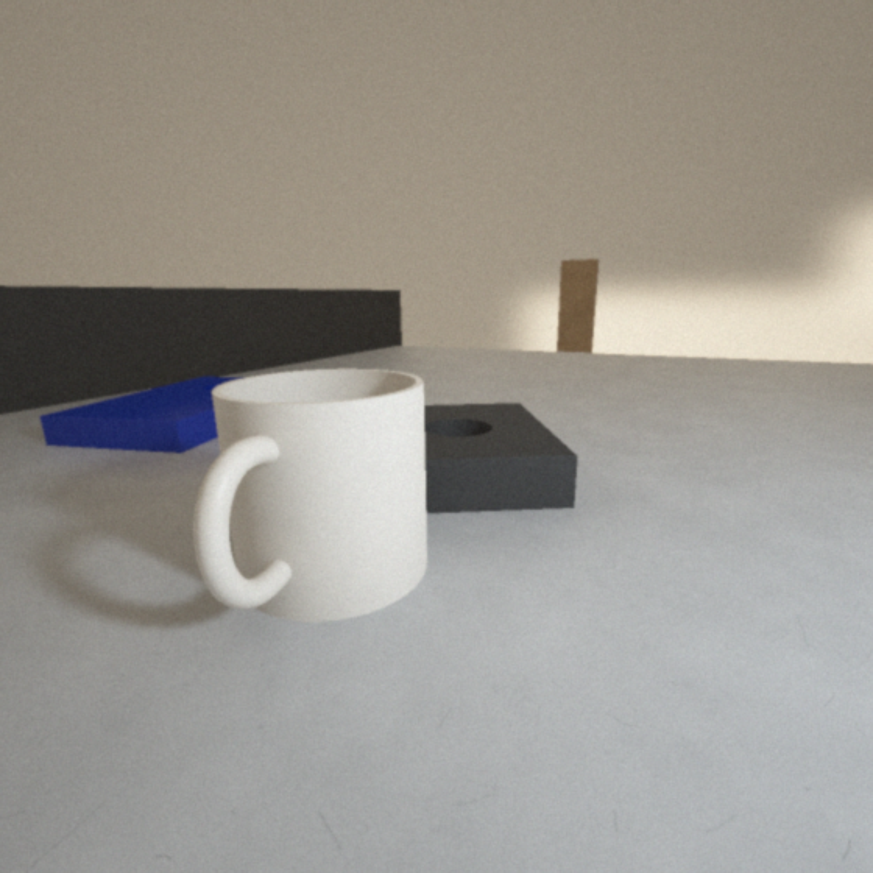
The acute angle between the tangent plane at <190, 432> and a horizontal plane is 90 deg.
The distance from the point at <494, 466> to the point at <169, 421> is 28.0 cm.
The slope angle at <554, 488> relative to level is 90 deg.
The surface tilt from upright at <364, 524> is 0 deg.
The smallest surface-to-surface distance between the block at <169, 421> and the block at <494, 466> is 16.6 cm.
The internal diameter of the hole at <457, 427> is 4.9 cm.
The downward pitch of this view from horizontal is 16 deg.
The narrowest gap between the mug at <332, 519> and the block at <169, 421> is 19.9 cm.
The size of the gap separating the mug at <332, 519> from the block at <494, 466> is 1.5 cm.
